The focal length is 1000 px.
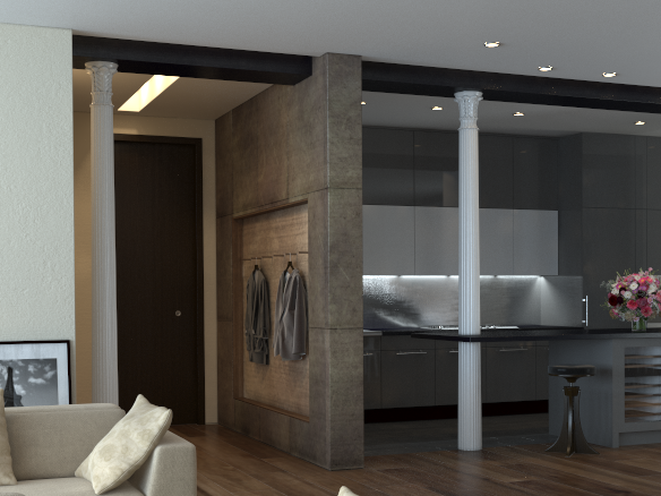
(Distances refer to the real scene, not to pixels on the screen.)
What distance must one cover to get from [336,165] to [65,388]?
2453 millimetres

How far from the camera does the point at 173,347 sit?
979 cm

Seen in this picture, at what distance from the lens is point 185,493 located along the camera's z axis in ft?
14.7

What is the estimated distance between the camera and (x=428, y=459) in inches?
300

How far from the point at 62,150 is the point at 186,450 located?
2.76 metres

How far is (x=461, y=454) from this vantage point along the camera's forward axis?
7828 millimetres

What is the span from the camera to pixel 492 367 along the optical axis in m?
10.3

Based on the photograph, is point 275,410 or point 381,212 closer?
point 275,410

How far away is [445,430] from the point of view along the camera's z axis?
922cm

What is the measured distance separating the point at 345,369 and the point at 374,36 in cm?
233

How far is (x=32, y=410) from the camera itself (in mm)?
5005

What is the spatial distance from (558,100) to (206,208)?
138 inches

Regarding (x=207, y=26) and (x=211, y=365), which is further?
(x=211, y=365)

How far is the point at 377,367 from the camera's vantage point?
9.79 m

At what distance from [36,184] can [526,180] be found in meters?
6.10

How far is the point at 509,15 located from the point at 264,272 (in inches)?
136

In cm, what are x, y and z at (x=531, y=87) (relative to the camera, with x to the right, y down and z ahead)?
(163, -130, 826)

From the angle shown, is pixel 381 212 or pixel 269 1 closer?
pixel 269 1

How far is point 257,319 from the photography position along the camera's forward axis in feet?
28.8

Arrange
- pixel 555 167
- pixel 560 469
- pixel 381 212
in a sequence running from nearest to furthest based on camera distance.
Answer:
pixel 560 469 < pixel 381 212 < pixel 555 167

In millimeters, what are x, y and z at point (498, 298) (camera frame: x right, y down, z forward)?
(1886, 568, 11259)

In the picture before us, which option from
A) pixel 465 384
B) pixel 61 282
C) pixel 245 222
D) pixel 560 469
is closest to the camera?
pixel 61 282

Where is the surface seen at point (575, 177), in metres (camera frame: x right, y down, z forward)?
(2.65, -0.76, 10.92)
